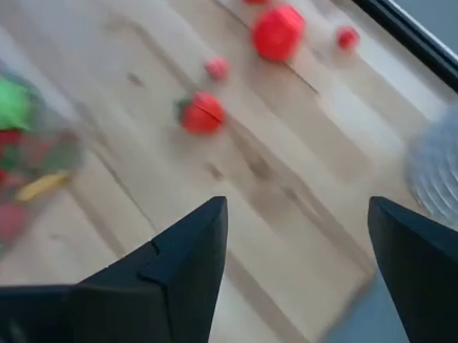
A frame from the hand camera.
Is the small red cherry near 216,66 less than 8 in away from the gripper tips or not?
Nope
